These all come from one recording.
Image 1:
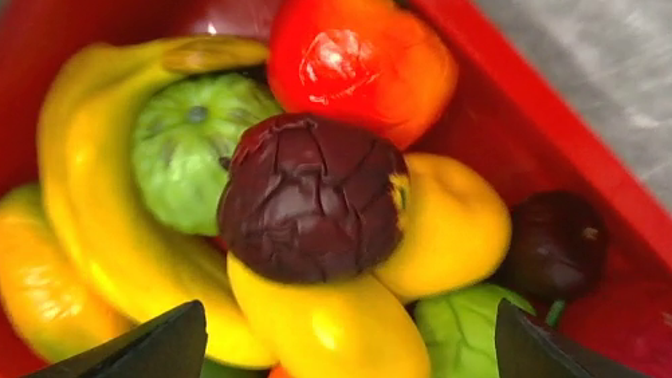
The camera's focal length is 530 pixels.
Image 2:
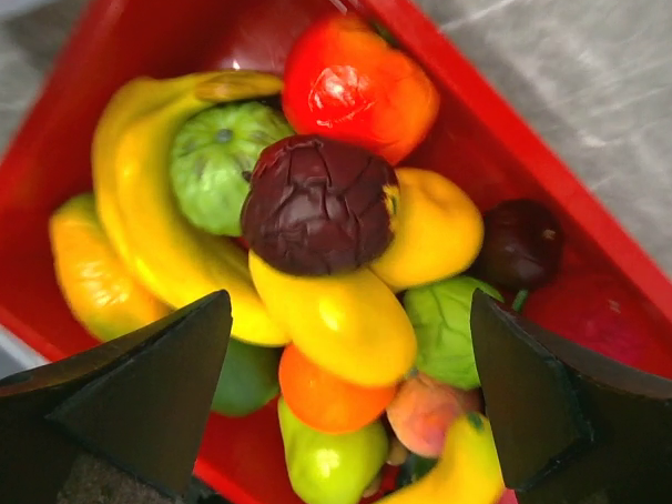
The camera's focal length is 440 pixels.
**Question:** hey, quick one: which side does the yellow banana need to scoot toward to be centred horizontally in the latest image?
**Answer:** Right.

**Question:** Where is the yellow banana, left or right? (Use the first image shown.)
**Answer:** Left.

